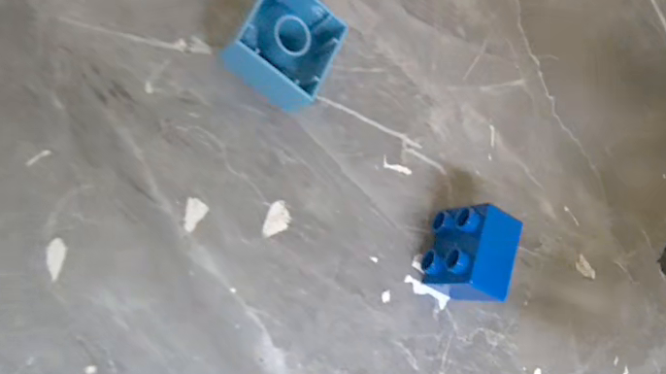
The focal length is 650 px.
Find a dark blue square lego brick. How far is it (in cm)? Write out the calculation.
Pixel: (469, 263)
Endpoints: (460, 298), (480, 205)
Apparent size = sqrt((480 - 460)^2 + (298 - 205)^2) = 95 px
Physical size ≈ 3.5 cm
Depth = focal length * physical size / apparent size = 650 * 3.5 / 95 = 23.9 cm
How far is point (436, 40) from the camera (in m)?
0.28
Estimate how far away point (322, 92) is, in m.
0.25
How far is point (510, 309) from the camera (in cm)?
29.7
